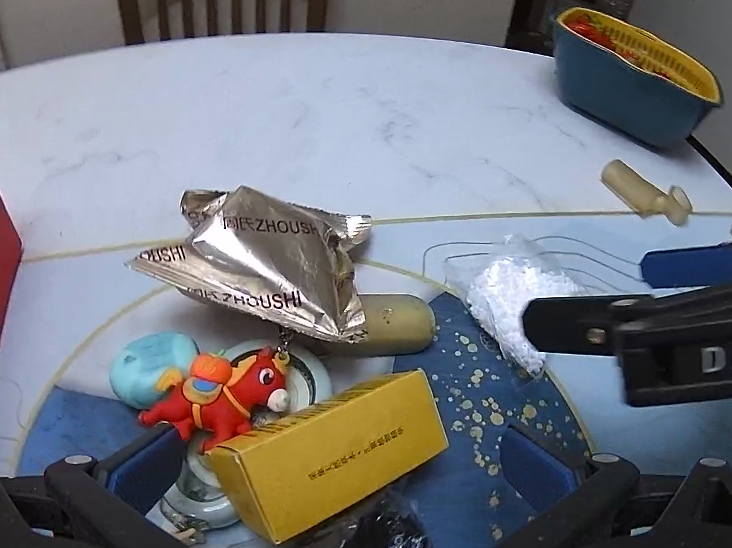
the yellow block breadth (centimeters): 3
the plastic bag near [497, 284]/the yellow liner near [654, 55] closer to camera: plastic bag
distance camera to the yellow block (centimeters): 14
